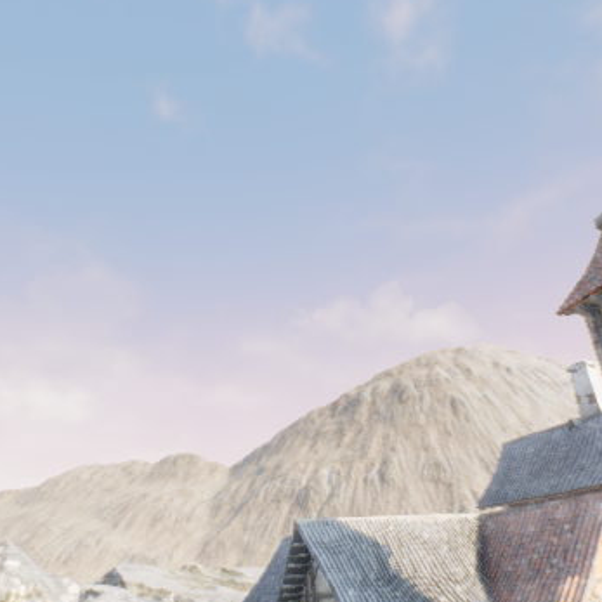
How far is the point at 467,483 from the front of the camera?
78731mm

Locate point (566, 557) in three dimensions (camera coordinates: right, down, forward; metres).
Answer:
(7.66, 7.63, 16.38)

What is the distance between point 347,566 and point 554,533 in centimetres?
654

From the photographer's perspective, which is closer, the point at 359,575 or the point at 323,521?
the point at 359,575

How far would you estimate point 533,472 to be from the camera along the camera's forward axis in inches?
954

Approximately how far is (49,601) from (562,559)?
22394mm

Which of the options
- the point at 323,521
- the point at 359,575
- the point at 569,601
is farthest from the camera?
the point at 323,521

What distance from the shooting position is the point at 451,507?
244 feet

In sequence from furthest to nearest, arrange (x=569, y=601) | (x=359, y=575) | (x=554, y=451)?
(x=554, y=451) → (x=359, y=575) → (x=569, y=601)

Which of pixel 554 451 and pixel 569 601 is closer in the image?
pixel 569 601

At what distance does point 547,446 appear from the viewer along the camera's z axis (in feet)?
81.5

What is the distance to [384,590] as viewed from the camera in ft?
53.0

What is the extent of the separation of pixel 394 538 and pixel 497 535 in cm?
379

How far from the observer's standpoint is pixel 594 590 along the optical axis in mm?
16302

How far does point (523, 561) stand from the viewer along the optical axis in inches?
695

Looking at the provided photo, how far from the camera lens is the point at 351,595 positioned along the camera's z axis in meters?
15.5

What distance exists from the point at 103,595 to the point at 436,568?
18.3 m

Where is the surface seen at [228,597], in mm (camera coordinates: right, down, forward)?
(-4604, 18579, 32290)

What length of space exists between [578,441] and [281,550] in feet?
43.8

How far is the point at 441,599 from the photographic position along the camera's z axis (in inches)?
654

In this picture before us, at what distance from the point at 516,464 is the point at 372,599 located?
41.0 ft

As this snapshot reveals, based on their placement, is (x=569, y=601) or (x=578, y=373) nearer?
(x=569, y=601)

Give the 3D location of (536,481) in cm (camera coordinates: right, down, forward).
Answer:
(964, 767, 2348)
